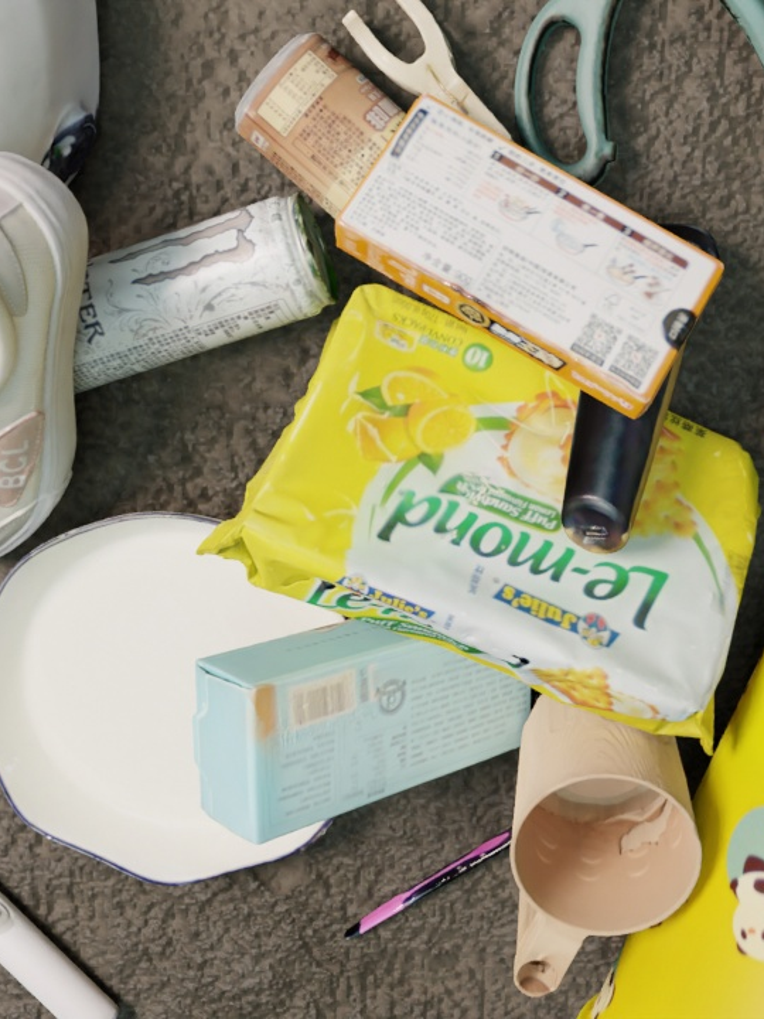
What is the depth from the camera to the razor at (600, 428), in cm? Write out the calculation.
Edges: (682, 225), (581, 546)
Physical size across the line of sight ≈ 15.5 cm
Size in pixels = √((682 − 581)² + (546 − 225)²) = 337 px
Focal length ≈ 1300 px
Distance from the camera = focal length × physical size ÷ size in pixels = 1300 × 15.5 ÷ 337 = 59.8 cm
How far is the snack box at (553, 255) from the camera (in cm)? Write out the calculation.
Edges: (372, 165), (683, 343)
Physical size across the line of sight ≈ 15.4 cm
Size in pixels = √((683 − 372)² + (343 − 165)²) = 358 px
Distance from the camera = focal length × physical size ÷ size in pixels = 1300 × 15.4 ÷ 358 = 55.9 cm
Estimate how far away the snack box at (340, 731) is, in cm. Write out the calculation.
Edges: (196, 767), (525, 684)
Physical size across the line of sight ≈ 16.3 cm
Size in pixels = √((525 − 196)² + (767 − 684)²) = 339 px
Distance from the camera = focal length × physical size ÷ size in pixels = 1300 × 16.3 ÷ 339 = 62.5 cm
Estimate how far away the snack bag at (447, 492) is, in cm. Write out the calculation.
Edges: (215, 527), (714, 748)
Physical size across the line of sight ≈ 25.6 cm
Size in pixels = √((714 − 215)² + (748 − 527)²) = 546 px
Distance from the camera = focal length × physical size ÷ size in pixels = 1300 × 25.6 ÷ 546 = 61.0 cm
